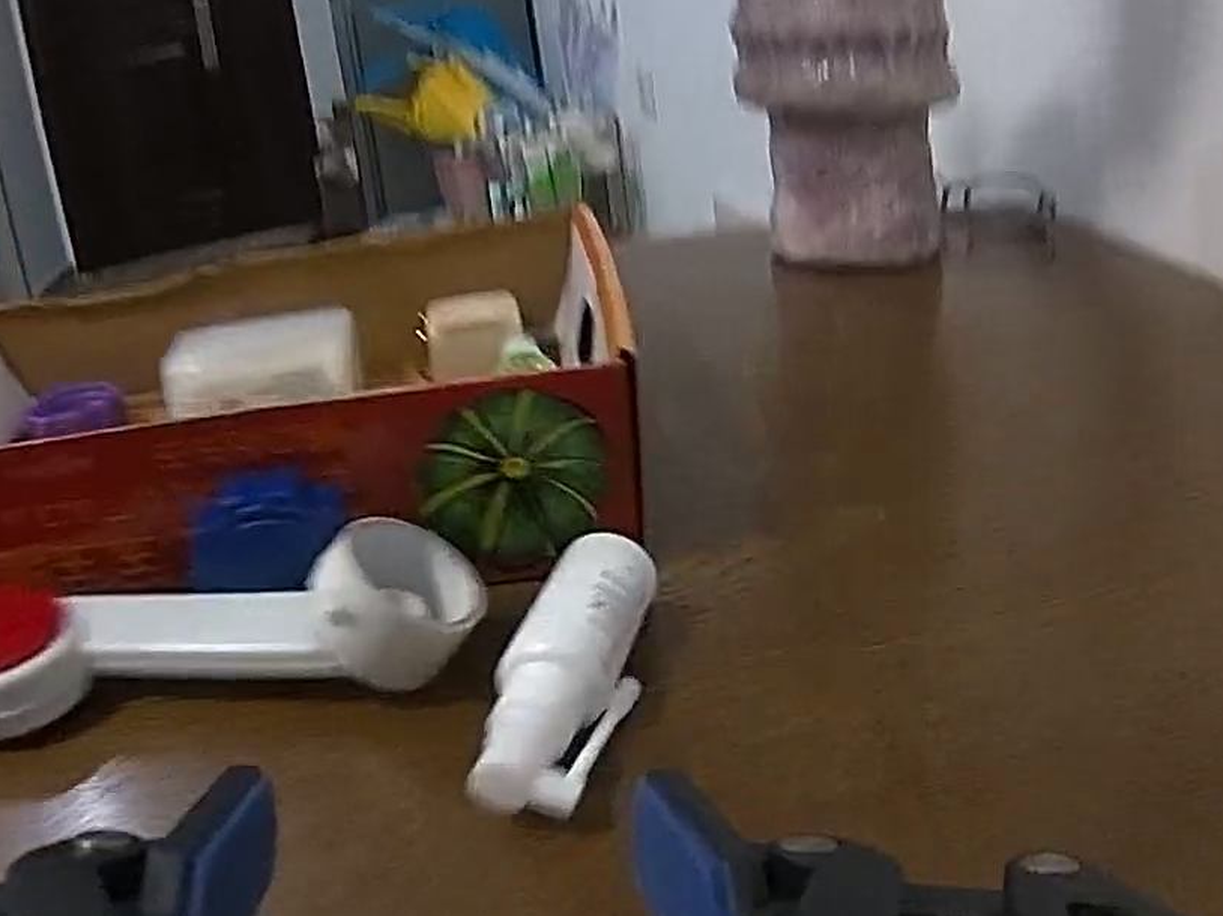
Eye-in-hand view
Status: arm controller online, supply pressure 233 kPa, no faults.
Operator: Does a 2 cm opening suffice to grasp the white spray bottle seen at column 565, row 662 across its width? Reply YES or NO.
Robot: NO
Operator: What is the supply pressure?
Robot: 233 kPa
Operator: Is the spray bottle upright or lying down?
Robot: Lying down
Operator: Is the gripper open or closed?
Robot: It's open
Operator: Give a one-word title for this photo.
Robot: Tabletop
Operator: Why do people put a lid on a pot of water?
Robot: A lid traps heat, so the water boils faster.
